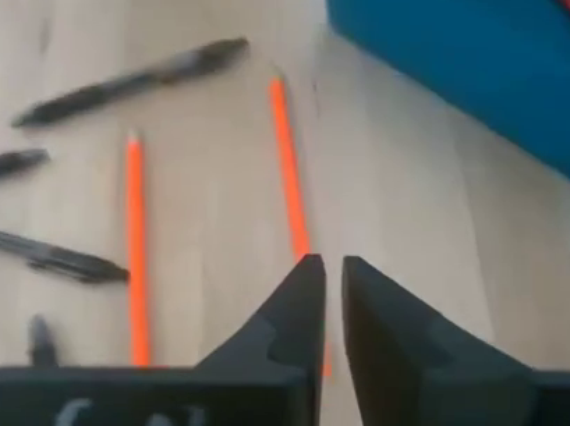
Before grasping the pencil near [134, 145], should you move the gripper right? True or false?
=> false
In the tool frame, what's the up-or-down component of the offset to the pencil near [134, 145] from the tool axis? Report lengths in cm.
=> Looks like 0.3 cm up.
